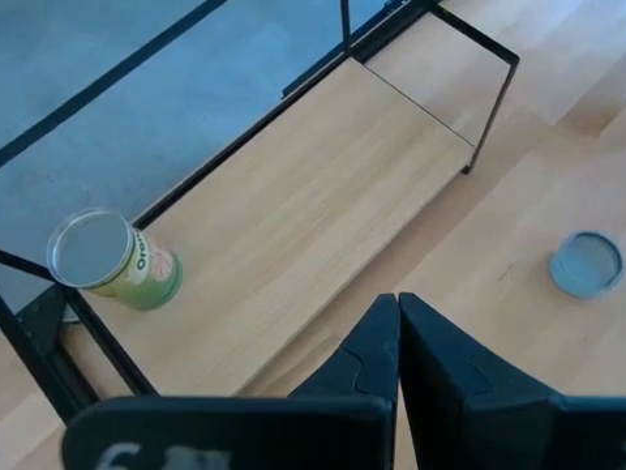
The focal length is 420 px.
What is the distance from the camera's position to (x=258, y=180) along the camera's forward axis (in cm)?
47.3

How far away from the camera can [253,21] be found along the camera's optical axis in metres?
1.80

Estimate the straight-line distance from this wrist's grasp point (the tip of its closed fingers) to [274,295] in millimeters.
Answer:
324

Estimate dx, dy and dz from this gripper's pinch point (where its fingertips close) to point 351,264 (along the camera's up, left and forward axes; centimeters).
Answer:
(-0.9, -1.9, 31.7)

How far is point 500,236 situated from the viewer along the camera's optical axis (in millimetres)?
460

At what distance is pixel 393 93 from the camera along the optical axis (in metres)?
0.49

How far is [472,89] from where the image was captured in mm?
538

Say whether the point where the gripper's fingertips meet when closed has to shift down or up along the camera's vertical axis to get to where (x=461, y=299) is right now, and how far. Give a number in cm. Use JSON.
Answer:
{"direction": "down", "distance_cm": 4.9}

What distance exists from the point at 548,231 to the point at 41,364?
0.48 m

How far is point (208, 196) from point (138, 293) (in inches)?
5.12

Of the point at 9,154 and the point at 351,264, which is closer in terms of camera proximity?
the point at 351,264

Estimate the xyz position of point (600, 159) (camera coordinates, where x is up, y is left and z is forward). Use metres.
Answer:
(0.091, -0.348, 0.479)

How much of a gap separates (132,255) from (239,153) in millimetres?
181

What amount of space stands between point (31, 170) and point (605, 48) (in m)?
1.81

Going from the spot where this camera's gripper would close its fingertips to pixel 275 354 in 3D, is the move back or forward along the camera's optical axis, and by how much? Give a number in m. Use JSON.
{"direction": "forward", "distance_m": 0.297}

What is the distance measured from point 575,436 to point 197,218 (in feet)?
1.50

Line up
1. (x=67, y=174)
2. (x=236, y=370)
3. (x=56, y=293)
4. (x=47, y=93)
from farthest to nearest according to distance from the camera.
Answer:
1. (x=47, y=93)
2. (x=67, y=174)
3. (x=56, y=293)
4. (x=236, y=370)

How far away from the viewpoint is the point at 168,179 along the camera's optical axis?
1550 mm

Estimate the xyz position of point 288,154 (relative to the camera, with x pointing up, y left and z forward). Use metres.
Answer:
(0.090, 0.026, 0.481)

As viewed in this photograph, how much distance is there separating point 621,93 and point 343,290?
0.44 metres

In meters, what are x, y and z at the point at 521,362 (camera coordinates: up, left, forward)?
(-0.130, -0.212, 0.410)

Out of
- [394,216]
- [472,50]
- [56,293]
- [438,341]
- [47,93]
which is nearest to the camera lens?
[438,341]

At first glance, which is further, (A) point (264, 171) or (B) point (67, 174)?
(B) point (67, 174)

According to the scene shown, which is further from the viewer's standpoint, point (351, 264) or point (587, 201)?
point (587, 201)

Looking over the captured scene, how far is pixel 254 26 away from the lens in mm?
1787

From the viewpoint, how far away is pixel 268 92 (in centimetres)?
164.4

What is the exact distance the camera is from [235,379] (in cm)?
39.9
